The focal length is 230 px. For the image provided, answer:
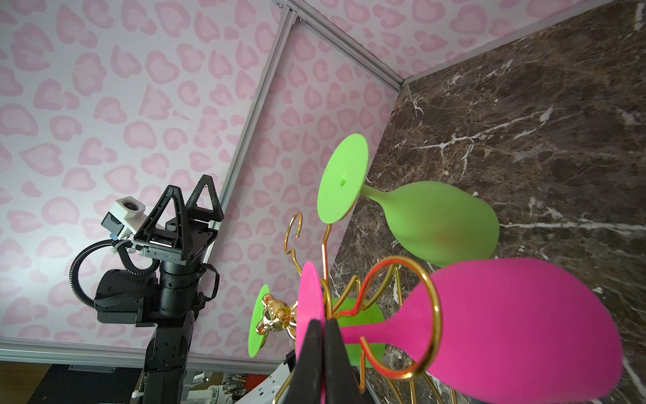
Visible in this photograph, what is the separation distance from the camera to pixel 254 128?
637 mm

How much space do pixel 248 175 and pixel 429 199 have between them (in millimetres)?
585

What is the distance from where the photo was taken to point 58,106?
20.67 inches

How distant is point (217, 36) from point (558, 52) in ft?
2.345

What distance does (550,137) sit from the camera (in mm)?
331

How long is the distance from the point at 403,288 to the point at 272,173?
479 millimetres

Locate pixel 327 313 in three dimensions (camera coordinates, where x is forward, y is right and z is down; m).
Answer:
(0.172, 0.005, 0.079)

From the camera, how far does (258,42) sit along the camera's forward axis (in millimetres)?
628

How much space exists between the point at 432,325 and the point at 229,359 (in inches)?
34.98

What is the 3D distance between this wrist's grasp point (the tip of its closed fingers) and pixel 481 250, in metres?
0.201

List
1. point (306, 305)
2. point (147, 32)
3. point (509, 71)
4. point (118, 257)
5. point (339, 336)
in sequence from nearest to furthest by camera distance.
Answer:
point (339, 336)
point (306, 305)
point (509, 71)
point (147, 32)
point (118, 257)

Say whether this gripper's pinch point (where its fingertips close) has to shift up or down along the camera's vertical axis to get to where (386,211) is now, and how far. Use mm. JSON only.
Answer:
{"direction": "up", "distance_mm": 43}

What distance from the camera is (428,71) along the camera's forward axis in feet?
2.095

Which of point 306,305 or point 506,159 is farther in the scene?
point 506,159

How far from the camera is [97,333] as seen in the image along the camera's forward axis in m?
0.630

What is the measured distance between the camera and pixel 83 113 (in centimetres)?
54.2

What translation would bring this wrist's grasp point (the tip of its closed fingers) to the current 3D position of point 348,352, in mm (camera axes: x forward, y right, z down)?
(202, 37, 133)

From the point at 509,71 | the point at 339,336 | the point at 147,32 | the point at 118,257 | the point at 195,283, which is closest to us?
the point at 339,336

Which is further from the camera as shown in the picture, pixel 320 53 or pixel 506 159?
pixel 320 53

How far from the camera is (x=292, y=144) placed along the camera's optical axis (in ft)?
2.355

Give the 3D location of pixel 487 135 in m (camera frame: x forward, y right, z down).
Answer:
(0.417, 0.307, -0.116)

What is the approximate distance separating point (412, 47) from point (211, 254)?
31.53 inches

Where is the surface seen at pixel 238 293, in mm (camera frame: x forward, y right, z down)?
(747, -274, 280)

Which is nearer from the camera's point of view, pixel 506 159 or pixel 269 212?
pixel 506 159

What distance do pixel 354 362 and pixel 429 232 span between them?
220 millimetres

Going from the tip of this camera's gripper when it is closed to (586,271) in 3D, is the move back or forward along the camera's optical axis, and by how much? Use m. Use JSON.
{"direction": "forward", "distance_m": 0.165}

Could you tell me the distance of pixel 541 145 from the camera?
1.108ft
